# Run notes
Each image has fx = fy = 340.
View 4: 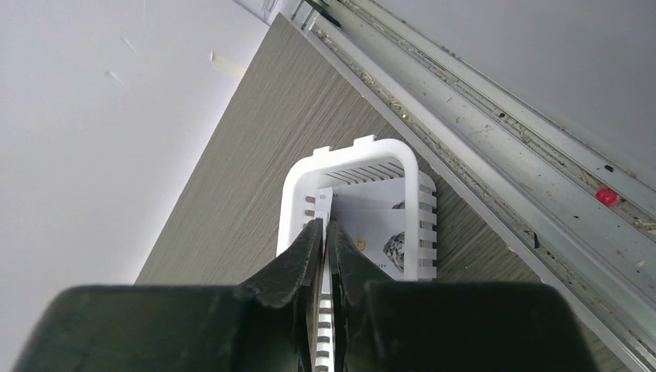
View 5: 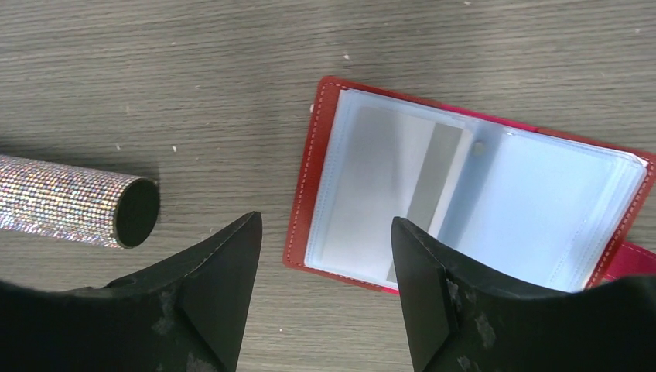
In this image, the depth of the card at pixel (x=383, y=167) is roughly 160 millimeters.
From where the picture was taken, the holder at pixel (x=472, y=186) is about 156 millimeters away.
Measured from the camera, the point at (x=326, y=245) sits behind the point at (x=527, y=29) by 35 millimeters.
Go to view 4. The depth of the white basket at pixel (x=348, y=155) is 197 millimeters.
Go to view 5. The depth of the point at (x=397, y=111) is 151 millimeters.
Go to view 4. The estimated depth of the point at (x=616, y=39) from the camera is 185 millimeters.
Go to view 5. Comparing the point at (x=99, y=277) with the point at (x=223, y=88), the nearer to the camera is the point at (x=223, y=88).
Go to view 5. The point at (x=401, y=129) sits 153 millimeters from the camera.
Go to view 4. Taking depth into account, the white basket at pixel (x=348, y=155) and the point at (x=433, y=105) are 105 millimeters apart.
